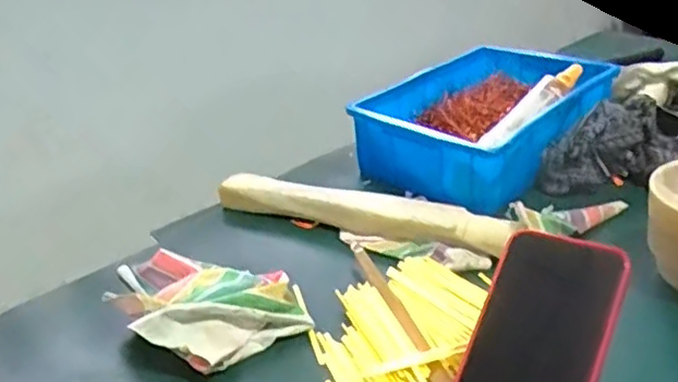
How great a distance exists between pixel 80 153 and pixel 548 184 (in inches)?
37.84

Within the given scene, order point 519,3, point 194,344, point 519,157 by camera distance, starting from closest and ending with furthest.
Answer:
point 194,344
point 519,157
point 519,3

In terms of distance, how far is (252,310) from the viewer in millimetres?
561

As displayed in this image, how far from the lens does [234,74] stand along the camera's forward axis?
1.422m

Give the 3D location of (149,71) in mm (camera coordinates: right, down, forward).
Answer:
(-366, -231, 1325)

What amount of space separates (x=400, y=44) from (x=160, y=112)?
1.836ft

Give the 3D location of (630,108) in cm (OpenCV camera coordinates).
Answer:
(31.2, -8.8, 73.3)

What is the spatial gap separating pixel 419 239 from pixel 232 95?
34.24 inches

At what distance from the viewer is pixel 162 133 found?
4.603ft

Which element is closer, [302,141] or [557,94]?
[557,94]

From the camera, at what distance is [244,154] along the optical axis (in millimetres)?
1500

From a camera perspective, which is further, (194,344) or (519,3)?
(519,3)

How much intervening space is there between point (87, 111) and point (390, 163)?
75.3 cm

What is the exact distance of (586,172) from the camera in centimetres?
72.2

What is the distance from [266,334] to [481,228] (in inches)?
8.68

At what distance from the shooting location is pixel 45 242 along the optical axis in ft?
4.482

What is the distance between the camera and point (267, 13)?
138.4 cm

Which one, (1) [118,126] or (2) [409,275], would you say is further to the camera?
(1) [118,126]

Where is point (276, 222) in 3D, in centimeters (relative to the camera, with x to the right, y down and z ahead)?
(-6.8, 3.4, 74.0)

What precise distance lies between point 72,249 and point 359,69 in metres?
0.719

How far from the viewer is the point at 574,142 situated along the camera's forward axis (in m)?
0.726

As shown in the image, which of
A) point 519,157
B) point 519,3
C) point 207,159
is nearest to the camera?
point 519,157

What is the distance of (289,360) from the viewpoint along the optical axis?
0.544m
